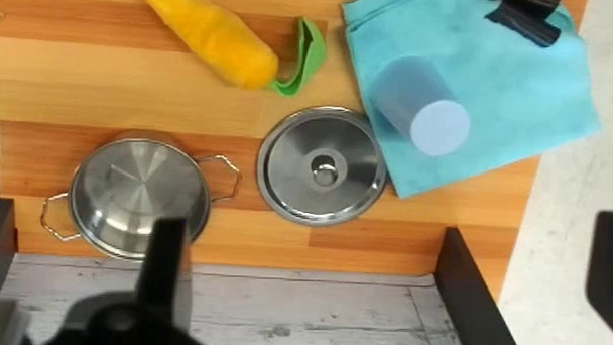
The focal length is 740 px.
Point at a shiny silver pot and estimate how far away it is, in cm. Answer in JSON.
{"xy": [138, 189], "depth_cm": 54.1}
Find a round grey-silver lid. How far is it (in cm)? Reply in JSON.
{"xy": [322, 166], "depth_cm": 53.8}
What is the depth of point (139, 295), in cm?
12.3
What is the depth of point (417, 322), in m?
0.519
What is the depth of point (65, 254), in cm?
56.6
